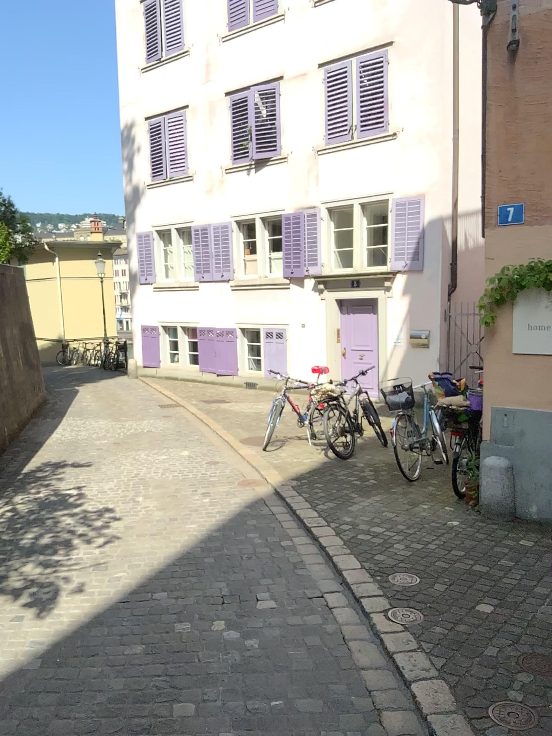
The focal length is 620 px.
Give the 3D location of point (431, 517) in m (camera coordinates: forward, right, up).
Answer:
(4.95, 1.24, -1.22)

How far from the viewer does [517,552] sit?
4199 mm

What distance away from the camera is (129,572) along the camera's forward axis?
397 cm

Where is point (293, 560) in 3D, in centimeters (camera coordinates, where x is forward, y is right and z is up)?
(416, 11, -132)

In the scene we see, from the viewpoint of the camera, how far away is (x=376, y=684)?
8.93 ft

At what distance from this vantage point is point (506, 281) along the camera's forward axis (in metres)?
4.77

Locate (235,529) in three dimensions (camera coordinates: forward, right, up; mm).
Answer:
(4801, -323, -1273)

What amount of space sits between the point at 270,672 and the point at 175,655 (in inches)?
18.9

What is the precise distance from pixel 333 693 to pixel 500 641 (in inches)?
35.3

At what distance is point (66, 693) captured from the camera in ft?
8.66

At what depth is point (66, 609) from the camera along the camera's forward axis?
342 centimetres

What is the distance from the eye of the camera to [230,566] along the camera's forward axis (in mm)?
4070

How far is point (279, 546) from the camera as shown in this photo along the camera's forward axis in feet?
14.5

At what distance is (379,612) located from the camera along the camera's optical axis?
3.36 meters
